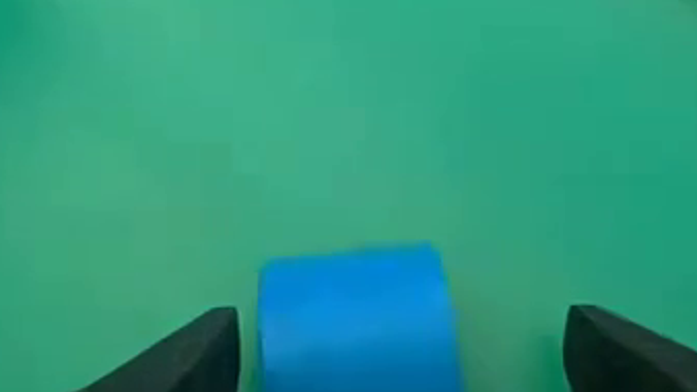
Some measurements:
> Please tell me the depth of the small blue block at (x=359, y=357) as seen from the camera.
around 4.0in
